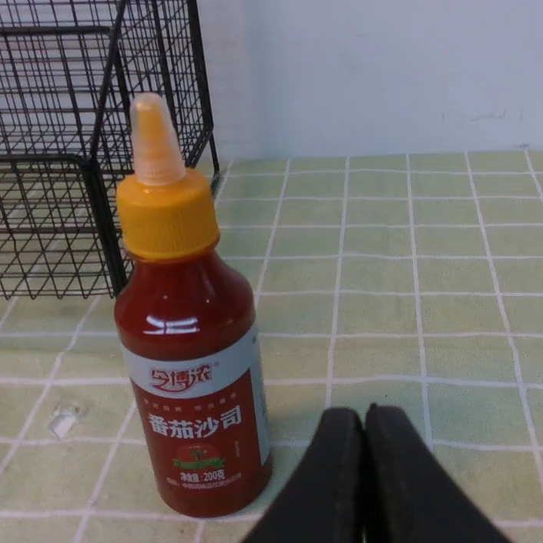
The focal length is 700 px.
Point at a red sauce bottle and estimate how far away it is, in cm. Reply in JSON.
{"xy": [183, 309], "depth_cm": 24.8}
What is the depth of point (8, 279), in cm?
46.8
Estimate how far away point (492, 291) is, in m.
0.44
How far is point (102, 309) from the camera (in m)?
0.43
